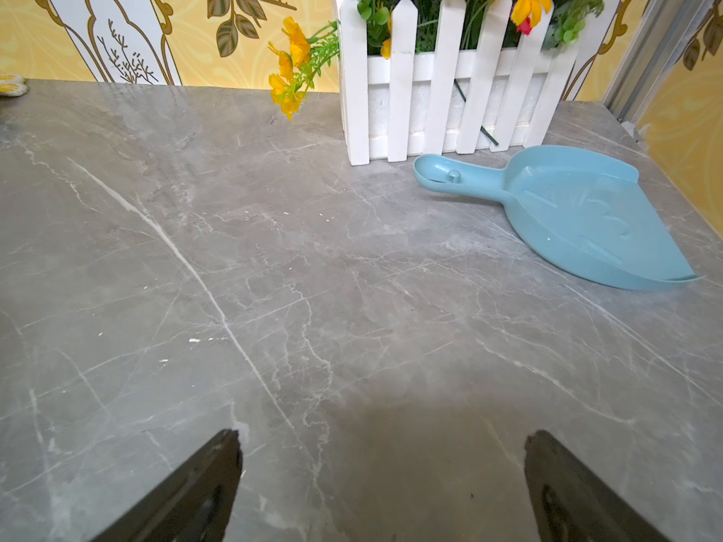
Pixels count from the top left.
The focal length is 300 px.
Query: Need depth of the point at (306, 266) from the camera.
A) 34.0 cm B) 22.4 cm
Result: B
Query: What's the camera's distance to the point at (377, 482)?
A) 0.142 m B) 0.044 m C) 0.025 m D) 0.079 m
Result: A
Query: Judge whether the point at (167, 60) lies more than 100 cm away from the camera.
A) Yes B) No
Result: B
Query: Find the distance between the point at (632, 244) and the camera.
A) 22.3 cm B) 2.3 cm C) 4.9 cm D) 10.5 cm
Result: A
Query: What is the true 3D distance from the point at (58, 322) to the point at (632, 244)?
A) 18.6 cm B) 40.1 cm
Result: B
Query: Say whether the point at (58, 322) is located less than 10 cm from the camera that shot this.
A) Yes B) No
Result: B
